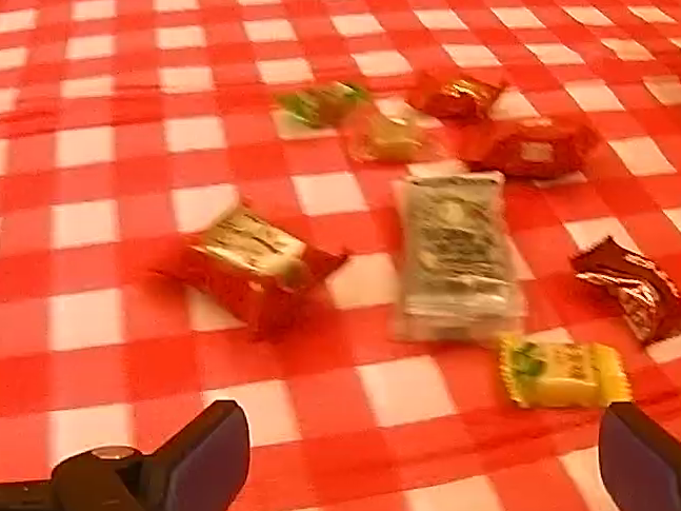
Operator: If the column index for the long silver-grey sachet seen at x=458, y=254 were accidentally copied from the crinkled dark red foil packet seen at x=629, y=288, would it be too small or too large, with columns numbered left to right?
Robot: Too large
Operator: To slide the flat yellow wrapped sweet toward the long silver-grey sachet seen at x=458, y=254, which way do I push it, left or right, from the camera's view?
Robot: Left
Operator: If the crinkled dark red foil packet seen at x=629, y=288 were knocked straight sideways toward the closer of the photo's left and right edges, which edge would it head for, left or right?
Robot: Right
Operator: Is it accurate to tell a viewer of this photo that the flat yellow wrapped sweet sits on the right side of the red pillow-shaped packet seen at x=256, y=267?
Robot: Yes
